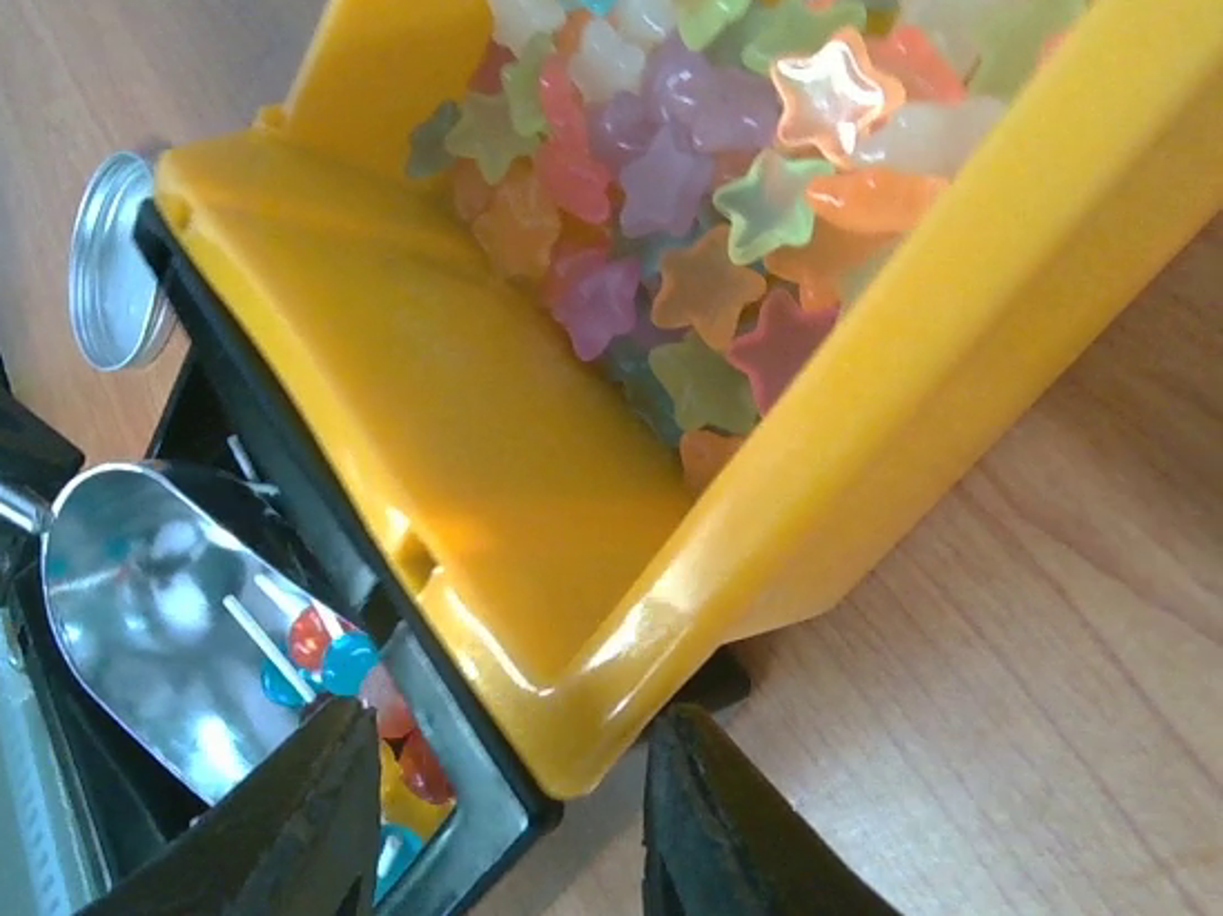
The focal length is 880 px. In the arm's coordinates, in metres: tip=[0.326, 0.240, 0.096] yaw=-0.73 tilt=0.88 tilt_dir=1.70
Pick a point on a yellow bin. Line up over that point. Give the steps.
Yellow bin: at (578, 587)
Spot straight below the gripper: (545, 744)
Gap right in the image ~ -0.008 m (measured in the arm's xy plane; from this camera angle, the point appears right of the landing spot)
Gap up in the image ~ 0.016 m
Image right, in the arm's axes = (cos(yaw), sin(yaw)) = (cos(-0.73), sin(-0.73)) = (0.745, -0.667)
Image up, in the arm's axes = (-sin(yaw), cos(yaw)) = (0.667, 0.745)
Move = gap right * image right + gap up * image up = -0.008 * (0.745, -0.667) + 0.016 * (0.667, 0.745) = (0.005, 0.017) m
Target = tip + move = (0.326, 0.240) + (0.005, 0.017) = (0.331, 0.257) m
Distance to move = sqrt(0.005**2 + 0.017**2) = 0.018 m
Lined up already (within 0.02 m)? 0.018 < 0.02, so yes
